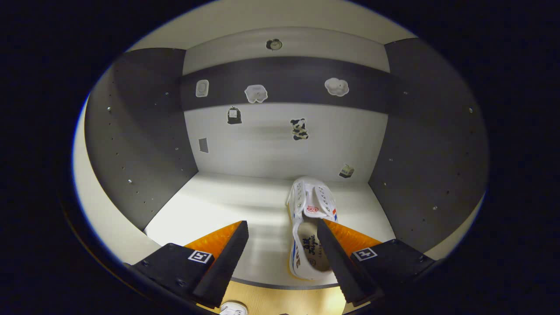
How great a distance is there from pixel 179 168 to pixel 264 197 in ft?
0.78

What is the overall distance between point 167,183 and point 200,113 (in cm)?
20.7

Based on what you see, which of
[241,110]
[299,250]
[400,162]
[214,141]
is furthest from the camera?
[214,141]

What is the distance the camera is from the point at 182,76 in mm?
222

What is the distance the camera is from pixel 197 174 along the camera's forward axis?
0.36m

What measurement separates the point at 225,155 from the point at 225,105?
142 millimetres

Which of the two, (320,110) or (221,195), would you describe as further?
(221,195)

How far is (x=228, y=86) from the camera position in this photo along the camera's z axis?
0.794ft

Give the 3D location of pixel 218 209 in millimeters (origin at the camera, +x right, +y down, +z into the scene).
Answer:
(-127, 111, 249)

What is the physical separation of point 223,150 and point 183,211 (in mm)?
194

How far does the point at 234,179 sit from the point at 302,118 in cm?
23.7

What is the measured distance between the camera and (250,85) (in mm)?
238

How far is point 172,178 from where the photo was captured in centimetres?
26.2

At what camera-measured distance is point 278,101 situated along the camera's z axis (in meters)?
0.25

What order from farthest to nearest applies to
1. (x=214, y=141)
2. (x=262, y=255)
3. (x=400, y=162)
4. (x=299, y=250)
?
1. (x=214, y=141)
2. (x=400, y=162)
3. (x=262, y=255)
4. (x=299, y=250)

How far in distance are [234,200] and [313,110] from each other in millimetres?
265

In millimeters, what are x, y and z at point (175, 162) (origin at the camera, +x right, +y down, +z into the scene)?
(-261, 5, 274)

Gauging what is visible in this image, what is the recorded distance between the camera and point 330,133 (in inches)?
10.65

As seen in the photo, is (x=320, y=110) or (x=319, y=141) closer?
(x=320, y=110)

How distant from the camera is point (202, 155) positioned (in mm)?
345

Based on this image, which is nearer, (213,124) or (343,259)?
(343,259)

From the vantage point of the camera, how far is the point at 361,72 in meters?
0.19

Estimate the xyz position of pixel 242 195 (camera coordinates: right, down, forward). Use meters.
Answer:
(-0.085, 0.086, 0.292)
